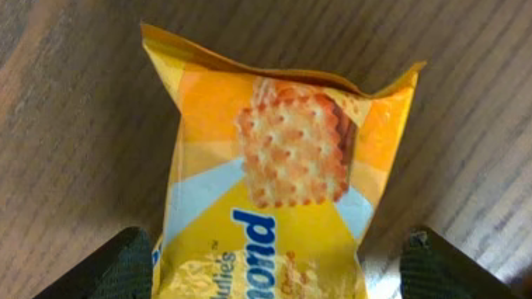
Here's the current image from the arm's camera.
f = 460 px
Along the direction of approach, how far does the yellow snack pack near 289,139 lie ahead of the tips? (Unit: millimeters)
about 14 mm
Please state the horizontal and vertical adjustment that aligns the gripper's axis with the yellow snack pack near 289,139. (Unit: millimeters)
4 mm right, 22 mm up
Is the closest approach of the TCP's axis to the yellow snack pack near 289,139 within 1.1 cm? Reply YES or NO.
NO
